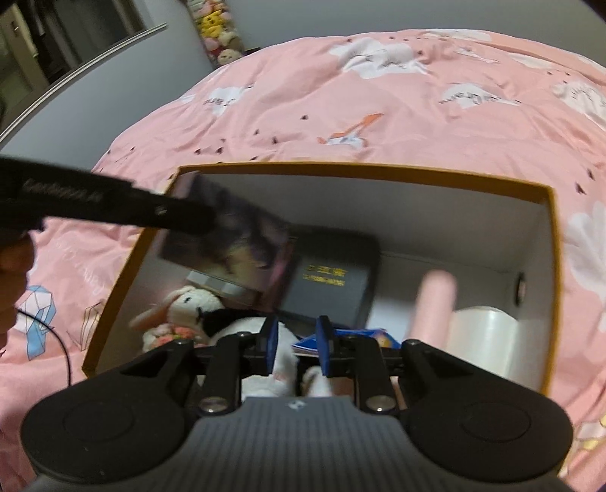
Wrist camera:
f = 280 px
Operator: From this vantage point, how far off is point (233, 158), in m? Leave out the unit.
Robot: 0.443
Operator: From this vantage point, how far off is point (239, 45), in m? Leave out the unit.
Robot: 1.652
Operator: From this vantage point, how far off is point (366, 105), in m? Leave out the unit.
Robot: 0.413
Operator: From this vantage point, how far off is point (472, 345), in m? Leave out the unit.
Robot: 0.142
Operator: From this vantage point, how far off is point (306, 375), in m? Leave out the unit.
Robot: 0.176
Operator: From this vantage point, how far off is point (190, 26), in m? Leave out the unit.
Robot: 1.443
